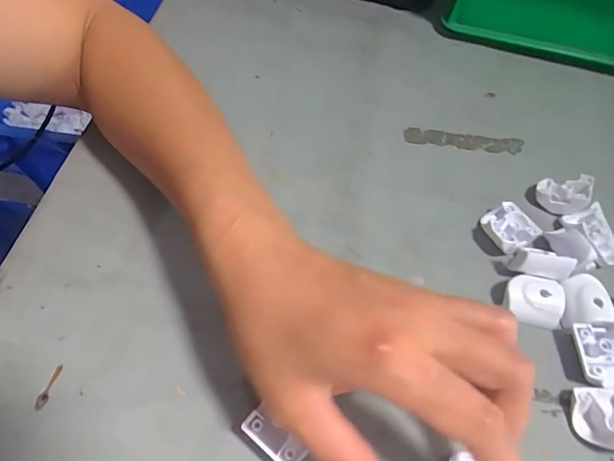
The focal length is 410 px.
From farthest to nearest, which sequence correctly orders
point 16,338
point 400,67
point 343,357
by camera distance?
1. point 400,67
2. point 16,338
3. point 343,357

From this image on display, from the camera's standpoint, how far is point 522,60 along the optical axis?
0.380 metres

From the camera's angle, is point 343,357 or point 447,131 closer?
point 343,357

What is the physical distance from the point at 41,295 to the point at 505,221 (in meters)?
0.284

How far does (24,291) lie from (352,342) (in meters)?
0.195

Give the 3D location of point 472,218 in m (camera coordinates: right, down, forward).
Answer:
(0.114, -0.008, 0.279)

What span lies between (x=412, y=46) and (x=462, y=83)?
6.3cm

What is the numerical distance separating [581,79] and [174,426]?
43.2 cm

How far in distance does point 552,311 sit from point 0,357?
301 millimetres

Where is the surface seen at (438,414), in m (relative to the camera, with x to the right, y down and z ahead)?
(0.046, 0.064, 0.142)

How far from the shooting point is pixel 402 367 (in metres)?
0.142

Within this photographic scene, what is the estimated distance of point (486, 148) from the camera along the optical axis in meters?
0.319

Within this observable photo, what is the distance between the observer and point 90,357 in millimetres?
214

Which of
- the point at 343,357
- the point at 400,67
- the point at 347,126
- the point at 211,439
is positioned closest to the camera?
the point at 343,357

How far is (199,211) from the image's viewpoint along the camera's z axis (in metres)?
0.188

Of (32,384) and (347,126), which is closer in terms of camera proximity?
(32,384)

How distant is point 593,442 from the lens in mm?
200

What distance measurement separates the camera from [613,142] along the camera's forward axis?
0.347 m

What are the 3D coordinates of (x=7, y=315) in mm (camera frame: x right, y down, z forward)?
(-164, 47, 223)

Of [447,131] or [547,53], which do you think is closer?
[447,131]

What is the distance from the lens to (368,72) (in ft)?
1.174

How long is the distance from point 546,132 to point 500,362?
265mm

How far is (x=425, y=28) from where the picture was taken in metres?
0.415
